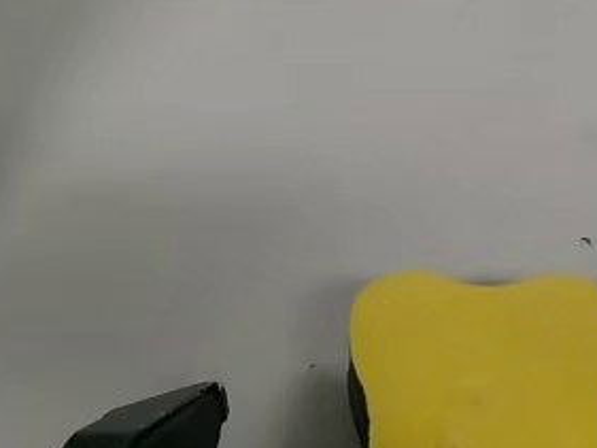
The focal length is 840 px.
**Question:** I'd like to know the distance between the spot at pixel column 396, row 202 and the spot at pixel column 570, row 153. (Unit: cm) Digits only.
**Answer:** 2.8

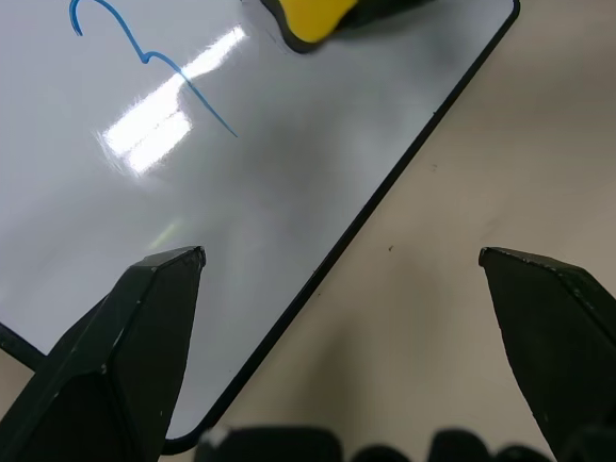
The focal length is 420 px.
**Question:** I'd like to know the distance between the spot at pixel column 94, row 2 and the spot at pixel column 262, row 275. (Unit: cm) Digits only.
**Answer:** 10.9

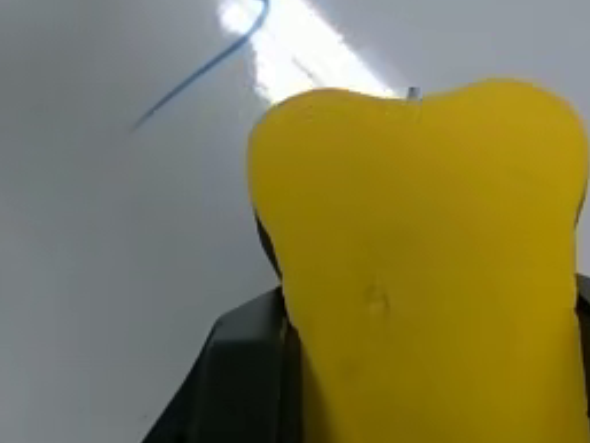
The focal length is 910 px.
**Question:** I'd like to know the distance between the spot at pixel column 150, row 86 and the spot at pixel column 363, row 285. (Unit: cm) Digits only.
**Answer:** 11.4

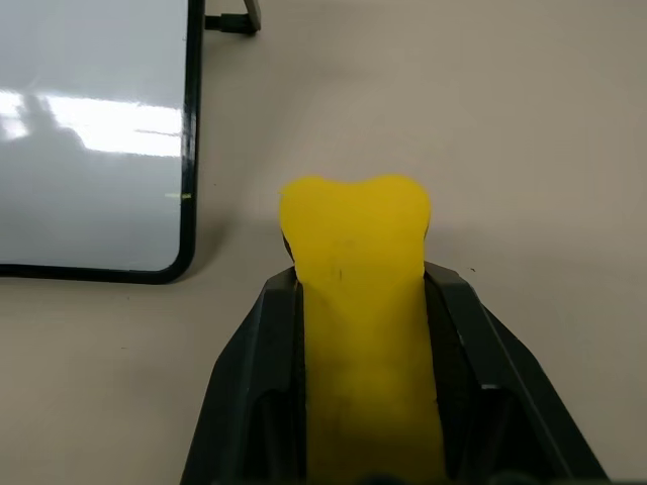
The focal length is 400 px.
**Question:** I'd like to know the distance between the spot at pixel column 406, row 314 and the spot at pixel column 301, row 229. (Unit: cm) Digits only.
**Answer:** 3.0

